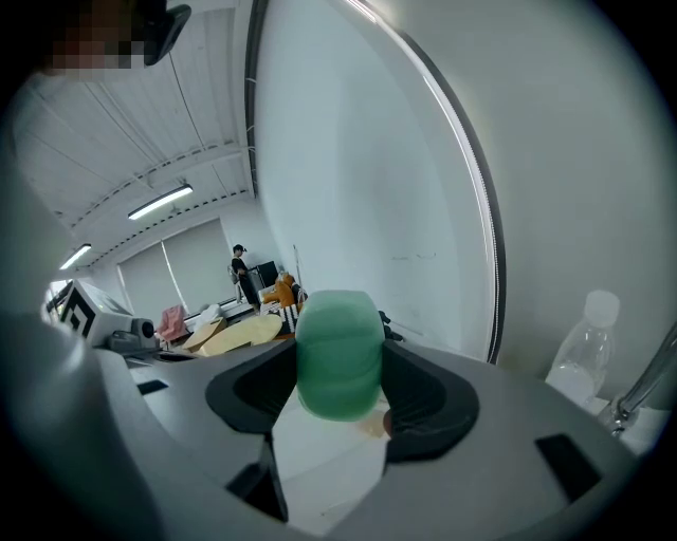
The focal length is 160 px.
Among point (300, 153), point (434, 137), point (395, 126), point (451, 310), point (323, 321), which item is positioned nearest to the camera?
point (323, 321)

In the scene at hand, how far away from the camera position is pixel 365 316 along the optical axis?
0.09 m

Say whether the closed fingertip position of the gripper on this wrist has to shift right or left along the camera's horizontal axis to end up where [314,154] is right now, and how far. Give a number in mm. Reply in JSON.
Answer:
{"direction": "left", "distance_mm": 76}

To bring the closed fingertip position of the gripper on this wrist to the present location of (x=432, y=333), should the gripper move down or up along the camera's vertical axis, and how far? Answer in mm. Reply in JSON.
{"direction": "down", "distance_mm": 99}

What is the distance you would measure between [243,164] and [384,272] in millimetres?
2847

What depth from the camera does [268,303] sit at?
258.4 cm

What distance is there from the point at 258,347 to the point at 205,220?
4556mm

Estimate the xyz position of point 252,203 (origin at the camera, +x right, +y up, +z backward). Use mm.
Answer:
(-2098, 1516, -3476)

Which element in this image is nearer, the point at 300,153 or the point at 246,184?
the point at 300,153

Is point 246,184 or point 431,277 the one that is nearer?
point 431,277

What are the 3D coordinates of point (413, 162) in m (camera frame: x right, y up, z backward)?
(0.120, 0.167, -0.218)

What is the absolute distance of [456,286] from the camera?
0.761 feet

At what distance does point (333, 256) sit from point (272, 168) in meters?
1.04

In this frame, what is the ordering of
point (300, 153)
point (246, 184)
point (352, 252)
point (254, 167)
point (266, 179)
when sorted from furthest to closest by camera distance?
point (246, 184)
point (254, 167)
point (266, 179)
point (300, 153)
point (352, 252)

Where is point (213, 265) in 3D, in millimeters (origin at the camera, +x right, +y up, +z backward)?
(-3073, -2, -3338)

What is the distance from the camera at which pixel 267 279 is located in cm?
320.1

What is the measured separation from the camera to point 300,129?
19.66 inches

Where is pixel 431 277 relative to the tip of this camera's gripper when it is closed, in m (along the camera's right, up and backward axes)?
(0.180, 0.031, -0.168)

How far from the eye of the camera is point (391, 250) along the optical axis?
0.35m

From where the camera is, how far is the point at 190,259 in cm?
313.2

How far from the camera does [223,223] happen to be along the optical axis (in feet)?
10.84

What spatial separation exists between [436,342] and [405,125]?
0.42 m

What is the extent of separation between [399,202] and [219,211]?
437.5 centimetres

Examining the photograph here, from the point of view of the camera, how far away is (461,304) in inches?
9.08

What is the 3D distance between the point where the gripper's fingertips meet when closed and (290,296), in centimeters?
185.9

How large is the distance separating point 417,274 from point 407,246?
59 mm

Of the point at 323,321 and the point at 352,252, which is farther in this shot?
the point at 352,252
